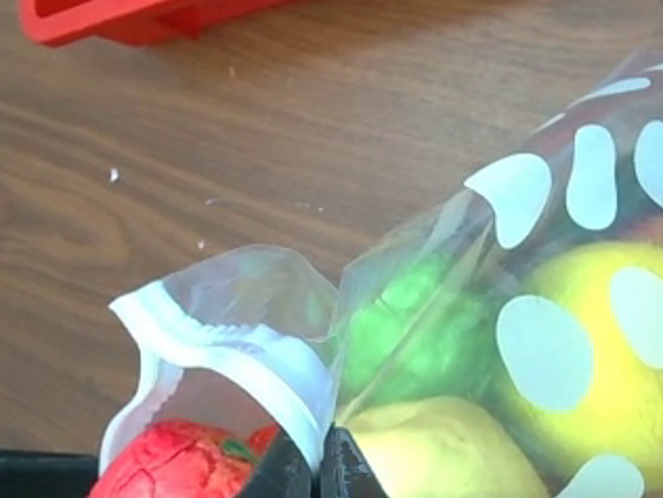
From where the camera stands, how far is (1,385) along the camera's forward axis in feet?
1.948

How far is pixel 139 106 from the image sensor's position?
539 mm

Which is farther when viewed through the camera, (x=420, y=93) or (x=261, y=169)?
(x=261, y=169)

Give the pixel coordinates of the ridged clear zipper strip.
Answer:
(194, 333)

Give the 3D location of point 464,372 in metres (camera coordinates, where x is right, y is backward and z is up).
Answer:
(0.033, -0.205, -0.031)

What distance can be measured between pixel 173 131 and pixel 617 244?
0.346 meters

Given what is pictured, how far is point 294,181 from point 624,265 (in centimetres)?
26.5

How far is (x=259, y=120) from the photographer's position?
1.605 feet

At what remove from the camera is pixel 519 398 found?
20.6cm

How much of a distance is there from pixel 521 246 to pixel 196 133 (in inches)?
12.90

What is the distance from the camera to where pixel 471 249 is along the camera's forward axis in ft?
0.702

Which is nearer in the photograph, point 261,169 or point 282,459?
point 282,459

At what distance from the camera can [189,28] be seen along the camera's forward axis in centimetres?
49.9

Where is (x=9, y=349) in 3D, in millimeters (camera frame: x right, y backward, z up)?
(-234, -592, -73)

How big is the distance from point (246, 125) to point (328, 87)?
5.8 centimetres

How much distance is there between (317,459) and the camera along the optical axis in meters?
0.126

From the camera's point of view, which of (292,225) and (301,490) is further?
(292,225)

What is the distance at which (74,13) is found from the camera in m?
0.459
